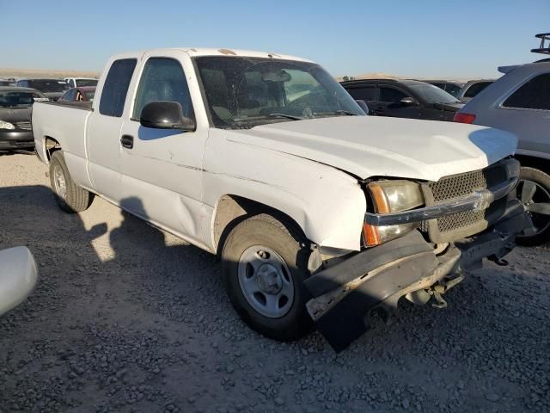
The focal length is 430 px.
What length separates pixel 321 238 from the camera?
2359mm

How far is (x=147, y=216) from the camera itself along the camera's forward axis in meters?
3.92

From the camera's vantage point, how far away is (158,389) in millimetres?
2564

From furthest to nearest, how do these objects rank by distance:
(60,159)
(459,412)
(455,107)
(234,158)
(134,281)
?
(455,107) → (60,159) → (134,281) → (234,158) → (459,412)

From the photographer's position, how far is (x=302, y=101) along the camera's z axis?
3811 millimetres

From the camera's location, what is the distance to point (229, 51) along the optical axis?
3.80 metres

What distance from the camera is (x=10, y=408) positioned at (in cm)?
239

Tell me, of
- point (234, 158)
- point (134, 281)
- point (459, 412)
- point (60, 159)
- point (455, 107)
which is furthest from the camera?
point (455, 107)

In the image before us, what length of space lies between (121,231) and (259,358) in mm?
2995

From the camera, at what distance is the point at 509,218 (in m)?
3.20

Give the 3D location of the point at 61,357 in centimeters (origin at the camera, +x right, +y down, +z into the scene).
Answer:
(-142, 100, 284)

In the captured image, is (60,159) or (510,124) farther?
(60,159)

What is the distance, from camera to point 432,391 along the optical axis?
253cm

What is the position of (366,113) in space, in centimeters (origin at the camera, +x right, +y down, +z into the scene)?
(93, -94, 434)

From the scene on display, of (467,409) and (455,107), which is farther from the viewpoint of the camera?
(455,107)

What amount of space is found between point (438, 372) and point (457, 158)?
1.34 m

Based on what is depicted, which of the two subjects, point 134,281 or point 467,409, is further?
point 134,281

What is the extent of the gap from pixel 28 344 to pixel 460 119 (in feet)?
15.8

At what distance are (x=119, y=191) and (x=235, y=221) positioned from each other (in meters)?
1.68

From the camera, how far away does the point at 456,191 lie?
2.66 m

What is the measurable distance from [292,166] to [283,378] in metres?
1.31

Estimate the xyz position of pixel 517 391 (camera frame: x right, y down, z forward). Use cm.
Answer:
(143, 109, 253)

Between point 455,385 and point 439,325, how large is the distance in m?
0.64
